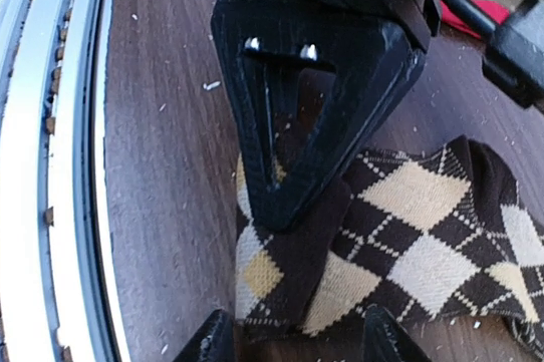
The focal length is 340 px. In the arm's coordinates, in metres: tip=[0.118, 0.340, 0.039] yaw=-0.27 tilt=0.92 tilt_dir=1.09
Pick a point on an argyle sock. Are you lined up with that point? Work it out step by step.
Argyle sock: pixel (432, 238)
Where the gripper would land if lowered straight down: (292, 324)
Offset right in the image ~ 0.068 m
Offset up in the image ~ 0.032 m
Image right, in the arm's axes = (cos(yaw), sin(yaw)) = (cos(-0.27), sin(-0.27)) = (0.964, -0.267)
Image up, in the arm's axes = (-sin(yaw), cos(yaw)) = (0.267, 0.964)
Move = offset right * image right + offset up * image up = 0.068 * (0.964, -0.267) + 0.032 * (0.267, 0.964) = (0.074, 0.013) m
New position = tip + move = (0.118, 0.340) + (0.074, 0.013) = (0.192, 0.353) m
Length of the move = sqrt(0.074**2 + 0.013**2) = 0.075 m
Lined up (within 0.02 m)? 0.075 >= 0.02, so no
